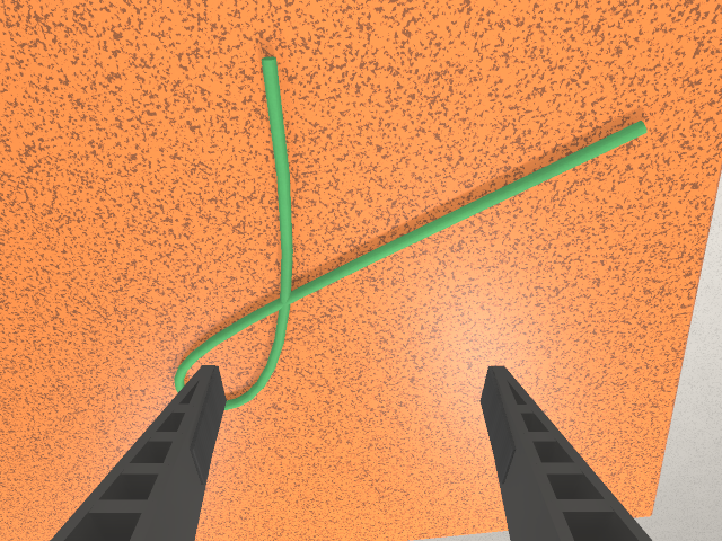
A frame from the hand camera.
- What's the depth to the point at <498, 248>? Reply in plain English.
- Approximately 20.8cm.
- What's the depth to the point at <685, 263>? Reply in plain English.
- Approximately 21.1cm.
- What's the depth to the point at <177, 375>? Reply in plain English.
- Approximately 25.1cm.
- What's the depth to the point at <551, 392>? Reply in plain English.
- Approximately 26.1cm.
- What's the depth to the point at <619, 380>? Reply in plain English.
- Approximately 25.5cm.
